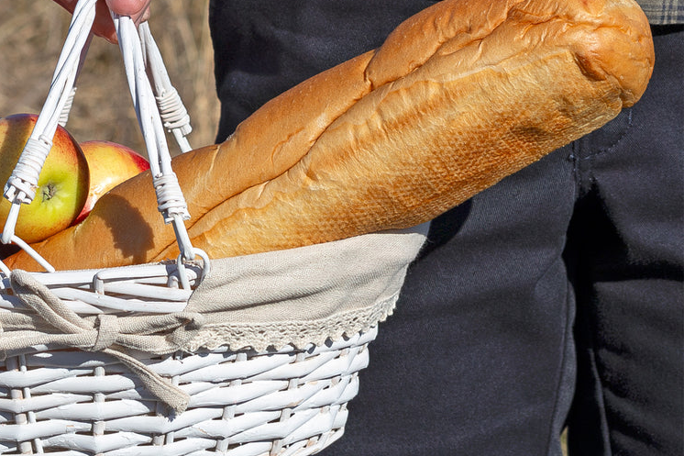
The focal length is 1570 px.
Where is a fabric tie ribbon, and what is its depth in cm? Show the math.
Pixel: (110, 335)
Edge pixels: (11, 283), (189, 396)
Size in the image = √((189 - 11)² + (396 - 283)²) = 211 px
Real size ≈ 9.7 cm
Distance from the camera = focal length × real size / size in the image = 1570 × 9.7 / 211 = 72.2 cm
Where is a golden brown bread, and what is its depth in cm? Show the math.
Pixel: (392, 126)
Edge pixels: (12, 267), (645, 23)
Size in the image = √((645 - 12)² + (267 - 23)²) = 678 px
Real size ≈ 33.3 cm
Distance from the camera = focal length × real size / size in the image = 1570 × 33.3 / 678 = 77.1 cm
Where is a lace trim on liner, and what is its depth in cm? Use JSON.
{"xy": [48, 344], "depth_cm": 72.8}
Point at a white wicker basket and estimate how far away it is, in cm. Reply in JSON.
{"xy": [94, 379], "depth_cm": 75.0}
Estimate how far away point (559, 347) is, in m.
0.956
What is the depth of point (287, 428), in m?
0.791
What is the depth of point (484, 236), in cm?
91.0
